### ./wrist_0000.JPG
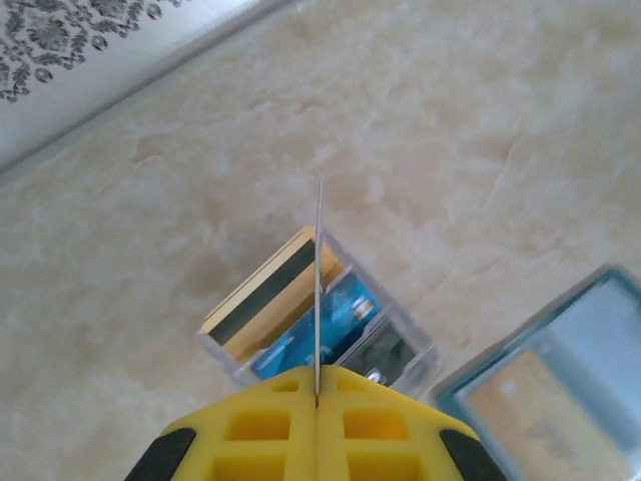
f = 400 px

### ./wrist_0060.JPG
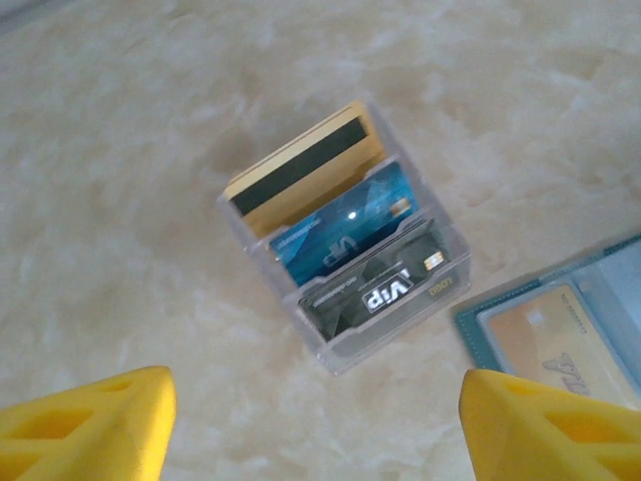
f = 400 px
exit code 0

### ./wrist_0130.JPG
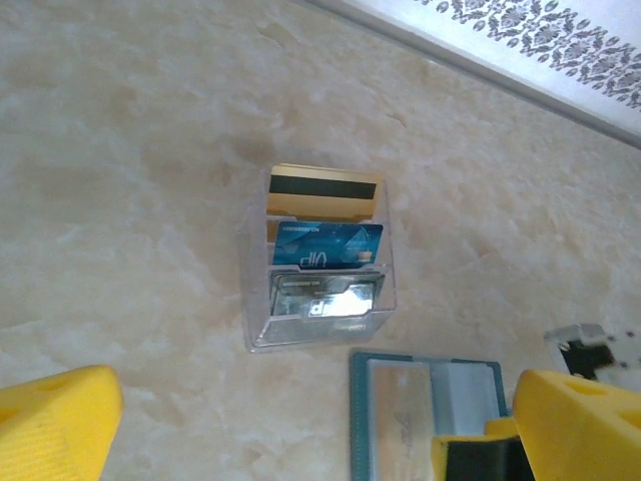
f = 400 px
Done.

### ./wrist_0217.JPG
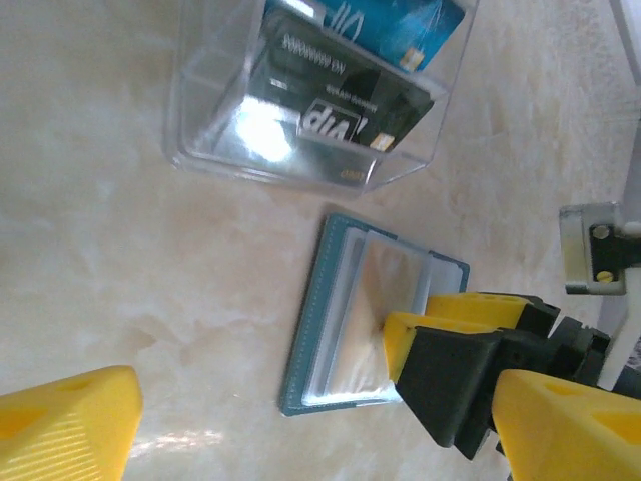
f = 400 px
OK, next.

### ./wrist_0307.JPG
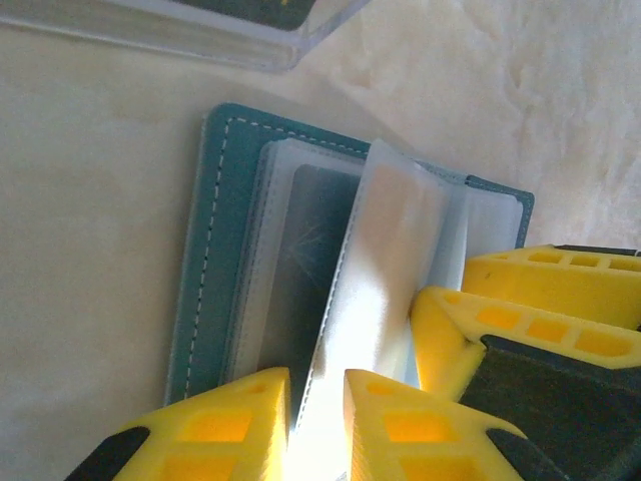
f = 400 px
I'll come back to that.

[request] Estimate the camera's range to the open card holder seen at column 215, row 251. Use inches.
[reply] Approximately 3.1 in
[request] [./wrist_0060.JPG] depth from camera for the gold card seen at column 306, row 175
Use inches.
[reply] Approximately 8.7 in
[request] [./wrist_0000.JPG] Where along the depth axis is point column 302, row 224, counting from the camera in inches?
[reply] Approximately 12.6 in
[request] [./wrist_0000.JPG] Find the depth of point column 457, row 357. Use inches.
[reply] Approximately 10.6 in
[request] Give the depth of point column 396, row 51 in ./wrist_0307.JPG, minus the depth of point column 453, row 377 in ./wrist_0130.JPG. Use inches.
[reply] -9.1 in
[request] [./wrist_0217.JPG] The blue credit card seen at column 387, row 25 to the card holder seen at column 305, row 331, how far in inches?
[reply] Approximately 5.4 in
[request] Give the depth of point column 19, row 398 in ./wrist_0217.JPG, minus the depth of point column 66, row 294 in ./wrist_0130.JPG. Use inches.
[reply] -6.9 in
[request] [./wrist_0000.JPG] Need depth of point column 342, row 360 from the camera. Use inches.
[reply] Approximately 9.2 in
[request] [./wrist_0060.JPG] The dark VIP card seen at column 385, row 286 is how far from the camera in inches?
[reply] Approximately 8.9 in
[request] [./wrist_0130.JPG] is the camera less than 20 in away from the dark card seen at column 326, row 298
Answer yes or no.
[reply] Yes
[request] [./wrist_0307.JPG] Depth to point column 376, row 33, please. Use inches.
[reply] Approximately 4.0 in
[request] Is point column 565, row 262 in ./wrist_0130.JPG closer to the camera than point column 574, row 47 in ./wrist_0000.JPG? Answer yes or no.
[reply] No
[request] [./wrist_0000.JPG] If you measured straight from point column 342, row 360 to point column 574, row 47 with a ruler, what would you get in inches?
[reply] Approximately 13.4 in
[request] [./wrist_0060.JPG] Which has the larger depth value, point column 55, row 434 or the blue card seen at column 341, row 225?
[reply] The blue card seen at column 341, row 225
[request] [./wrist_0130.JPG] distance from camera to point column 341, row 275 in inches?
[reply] Approximately 11.1 in
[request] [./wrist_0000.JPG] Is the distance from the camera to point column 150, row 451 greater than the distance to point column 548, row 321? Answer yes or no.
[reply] No
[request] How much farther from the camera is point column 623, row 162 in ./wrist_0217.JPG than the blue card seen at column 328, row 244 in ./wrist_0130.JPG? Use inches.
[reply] 13.4 in
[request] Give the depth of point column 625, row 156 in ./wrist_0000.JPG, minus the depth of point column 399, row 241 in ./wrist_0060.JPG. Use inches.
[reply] 3.4 in
